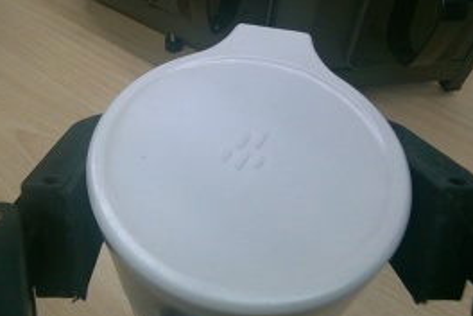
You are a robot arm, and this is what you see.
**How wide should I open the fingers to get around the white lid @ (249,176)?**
5.9 cm

